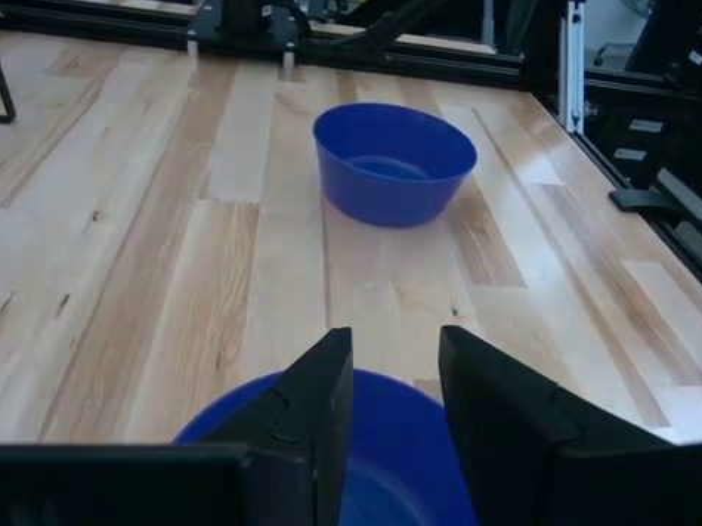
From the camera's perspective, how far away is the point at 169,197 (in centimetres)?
33.5

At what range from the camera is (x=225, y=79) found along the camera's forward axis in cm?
51.2

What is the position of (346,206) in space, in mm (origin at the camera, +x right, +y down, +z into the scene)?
(-3, -40, 338)

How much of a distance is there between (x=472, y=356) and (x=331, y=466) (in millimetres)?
32

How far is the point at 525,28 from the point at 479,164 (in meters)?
0.274

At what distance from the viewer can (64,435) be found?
7.79 inches

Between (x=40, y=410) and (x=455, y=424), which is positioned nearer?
(x=455, y=424)

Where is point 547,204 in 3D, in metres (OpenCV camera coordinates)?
(0.165, -0.049, 0.399)

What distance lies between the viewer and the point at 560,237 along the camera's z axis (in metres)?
0.364

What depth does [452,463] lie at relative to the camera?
0.571 feet

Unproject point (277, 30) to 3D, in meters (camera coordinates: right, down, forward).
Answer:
(-0.087, -0.274, 0.564)

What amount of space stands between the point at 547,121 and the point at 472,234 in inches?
10.82

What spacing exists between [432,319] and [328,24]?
493mm

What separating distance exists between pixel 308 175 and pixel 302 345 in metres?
0.174

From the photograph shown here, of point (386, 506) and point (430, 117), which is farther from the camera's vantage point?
point (430, 117)

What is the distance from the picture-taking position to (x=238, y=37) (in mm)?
548

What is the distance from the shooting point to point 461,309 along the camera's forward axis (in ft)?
0.946

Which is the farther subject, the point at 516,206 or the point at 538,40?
the point at 538,40

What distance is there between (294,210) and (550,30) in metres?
0.430

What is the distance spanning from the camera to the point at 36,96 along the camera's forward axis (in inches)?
16.63

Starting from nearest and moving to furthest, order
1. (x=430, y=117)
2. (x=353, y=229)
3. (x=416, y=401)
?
1. (x=416, y=401)
2. (x=353, y=229)
3. (x=430, y=117)

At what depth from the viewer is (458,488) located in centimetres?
17.3

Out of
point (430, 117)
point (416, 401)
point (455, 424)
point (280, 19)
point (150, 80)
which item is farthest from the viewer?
point (280, 19)
